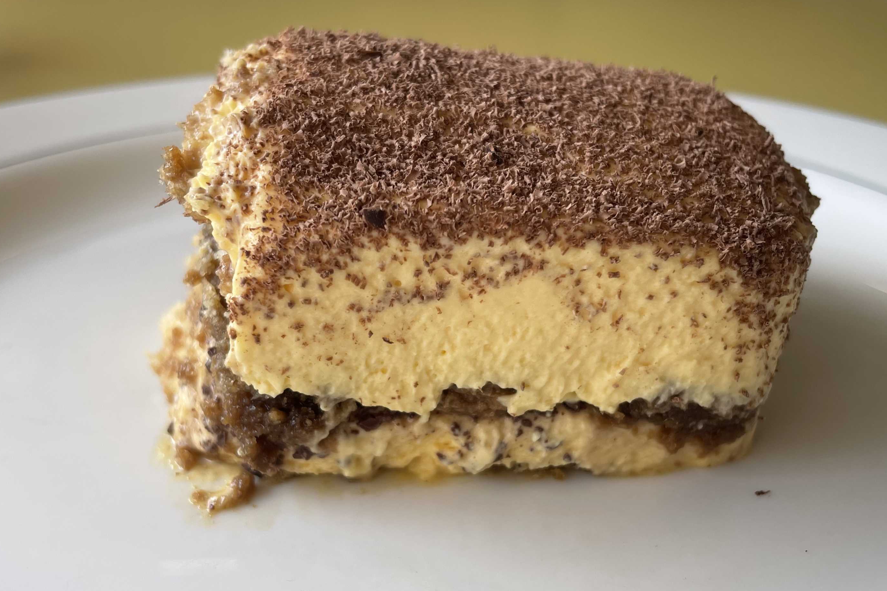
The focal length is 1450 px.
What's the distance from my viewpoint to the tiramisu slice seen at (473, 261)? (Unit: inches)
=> 8.1 in
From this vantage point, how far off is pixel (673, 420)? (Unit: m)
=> 0.222 m
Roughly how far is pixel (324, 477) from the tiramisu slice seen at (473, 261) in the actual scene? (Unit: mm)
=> 44 mm
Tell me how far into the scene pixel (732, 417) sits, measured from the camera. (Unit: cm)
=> 22.2 cm
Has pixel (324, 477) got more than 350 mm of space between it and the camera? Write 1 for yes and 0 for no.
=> 0
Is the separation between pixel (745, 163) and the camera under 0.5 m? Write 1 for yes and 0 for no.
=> 1
